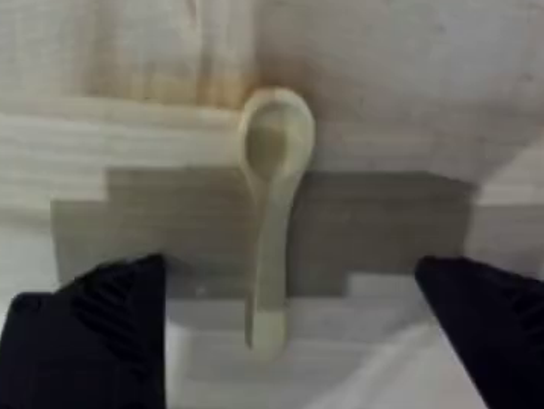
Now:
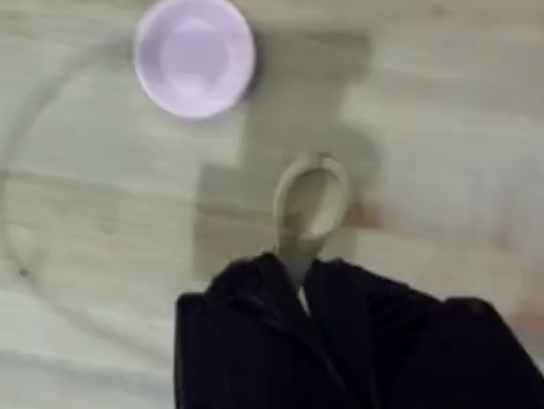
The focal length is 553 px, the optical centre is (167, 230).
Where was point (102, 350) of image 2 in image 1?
out of view
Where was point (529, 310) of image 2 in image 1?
out of view
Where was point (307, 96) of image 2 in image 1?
out of view
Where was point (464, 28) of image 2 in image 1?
out of view
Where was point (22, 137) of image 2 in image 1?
out of view
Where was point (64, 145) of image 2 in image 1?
out of view
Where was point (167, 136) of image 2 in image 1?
out of view
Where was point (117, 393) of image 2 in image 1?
out of view
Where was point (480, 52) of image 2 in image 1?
out of view
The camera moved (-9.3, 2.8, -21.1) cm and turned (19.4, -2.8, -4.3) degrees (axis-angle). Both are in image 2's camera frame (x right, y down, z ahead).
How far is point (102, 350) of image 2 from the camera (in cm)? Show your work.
Match in image 1: out of view, so can't triangulate
Depth ≈ 42.0 cm
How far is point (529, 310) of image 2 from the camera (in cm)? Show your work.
Match in image 1: out of view, so can't triangulate
Depth ≈ 39.3 cm
